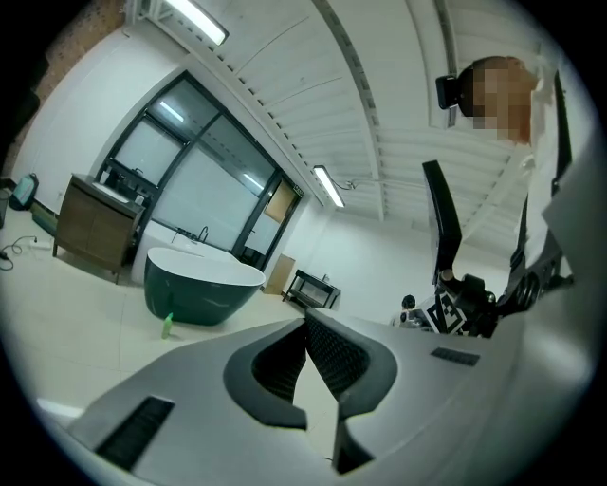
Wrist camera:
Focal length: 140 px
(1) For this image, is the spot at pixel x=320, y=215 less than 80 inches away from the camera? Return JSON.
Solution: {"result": false}
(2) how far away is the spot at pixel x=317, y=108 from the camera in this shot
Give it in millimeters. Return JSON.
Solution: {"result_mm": 1500}
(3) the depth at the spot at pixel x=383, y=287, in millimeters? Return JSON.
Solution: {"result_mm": 2640}
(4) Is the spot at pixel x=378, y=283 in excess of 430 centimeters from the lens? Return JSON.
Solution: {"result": false}
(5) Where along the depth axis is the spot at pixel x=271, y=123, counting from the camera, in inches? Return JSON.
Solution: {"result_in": 77.1}
